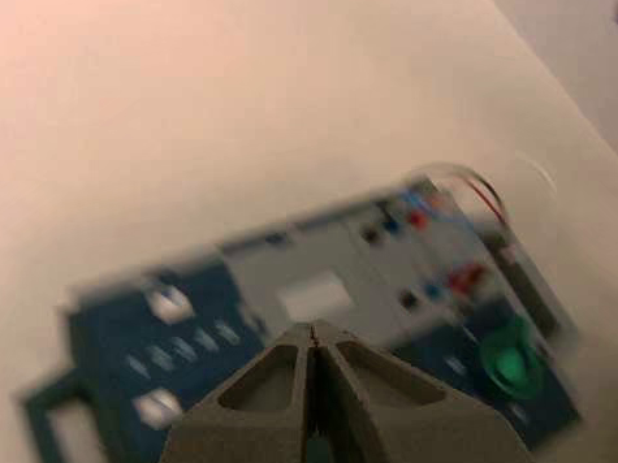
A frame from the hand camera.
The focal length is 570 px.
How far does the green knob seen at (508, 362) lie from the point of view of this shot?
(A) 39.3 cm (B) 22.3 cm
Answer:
(A) 39.3 cm
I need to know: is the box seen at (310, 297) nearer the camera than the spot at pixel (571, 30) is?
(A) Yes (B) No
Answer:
(A) Yes
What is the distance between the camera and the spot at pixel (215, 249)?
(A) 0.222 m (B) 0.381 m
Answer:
(B) 0.381 m
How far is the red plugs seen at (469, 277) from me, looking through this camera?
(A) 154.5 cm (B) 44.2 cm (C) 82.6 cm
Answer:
(B) 44.2 cm
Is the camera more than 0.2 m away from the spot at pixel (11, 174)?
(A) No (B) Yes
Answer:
(B) Yes
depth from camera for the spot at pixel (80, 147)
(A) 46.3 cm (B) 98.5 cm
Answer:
(A) 46.3 cm
